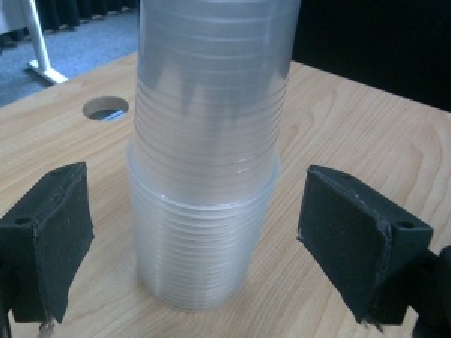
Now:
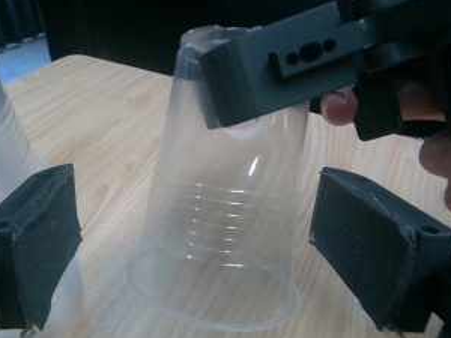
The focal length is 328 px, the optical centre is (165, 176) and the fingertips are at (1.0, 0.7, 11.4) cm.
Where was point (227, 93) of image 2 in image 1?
out of view
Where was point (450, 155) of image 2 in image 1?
out of view
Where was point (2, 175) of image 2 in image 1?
[253, 153]
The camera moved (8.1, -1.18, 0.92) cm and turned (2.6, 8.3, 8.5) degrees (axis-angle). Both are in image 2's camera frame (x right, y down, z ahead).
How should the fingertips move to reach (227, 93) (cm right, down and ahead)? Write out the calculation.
In image 1: out of view, so can't triangulate
Depth ≈ 9.4 cm
Right of the camera = (x - centre x) * depth / focal length = (227 - 165) * 9.4 / 328 = 1.8 cm
Down from the camera = (y - centre y) * depth / focal length = (93 - 176) * 9.4 / 328 = -2.4 cm
Offset = (right, down, depth) - fingertips = (1.8, -2.4, 9.4) - (1.0, 0.7, 11.4) = (0.8, -3.1, -2.0) cm
Between the fingers? no
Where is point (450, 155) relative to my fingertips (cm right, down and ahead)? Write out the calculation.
In image 1: out of view, so can't triangulate
Depth ≈ 12.1 cm
Right of the camera = (x - centre x) * depth / focal length = (450 - 165) * 12.1 / 328 = 10.5 cm
Down from the camera = (y - centre y) * depth / focal length = (155 - 176) * 12.1 / 328 = -0.8 cm
Offset = (right, down, depth) - fingertips = (10.5, -0.8, 12.1) - (1.0, 0.7, 11.4) = (9.5, -1.5, 0.7) cm
Between the fingers? no
